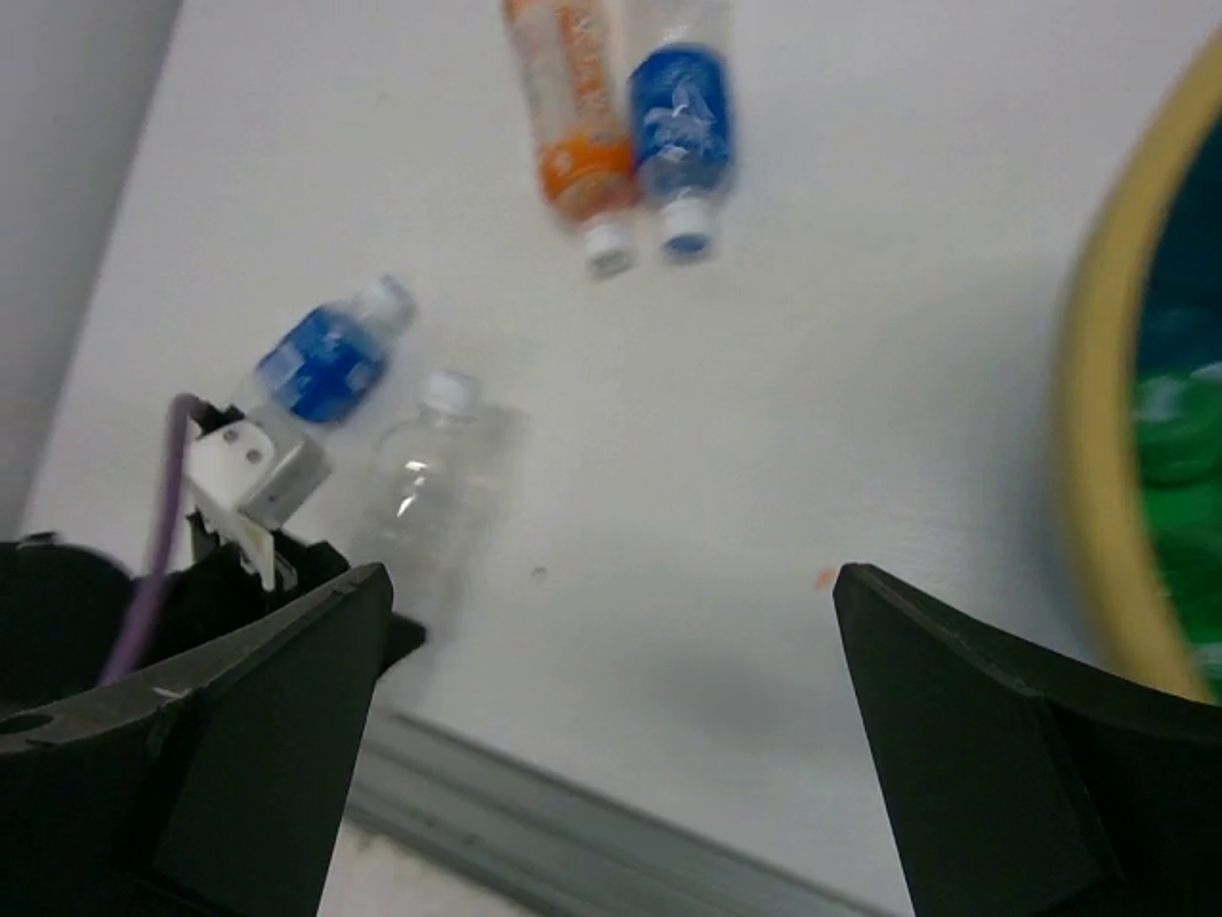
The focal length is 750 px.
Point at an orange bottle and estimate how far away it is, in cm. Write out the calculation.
Location: (583, 144)
Edge pixels: (536, 141), (623, 123)
Size in the image = sqrt((623 - 536)^2 + (141 - 123)^2) = 89 px
Physical size: about 6.1 cm
Depth = focal length * physical size / size in the image = 750 * 6.1 / 89 = 51.4 cm
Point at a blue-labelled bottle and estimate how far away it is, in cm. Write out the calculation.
Location: (680, 109)
Edge pixels: (632, 131), (731, 127)
Size in the image = sqrt((731 - 632)^2 + (131 - 127)^2) = 99 px
Physical size: about 6.2 cm
Depth = focal length * physical size / size in the image = 750 * 6.2 / 99 = 47.0 cm
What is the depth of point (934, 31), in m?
0.462
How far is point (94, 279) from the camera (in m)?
0.813
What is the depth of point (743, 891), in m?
0.407
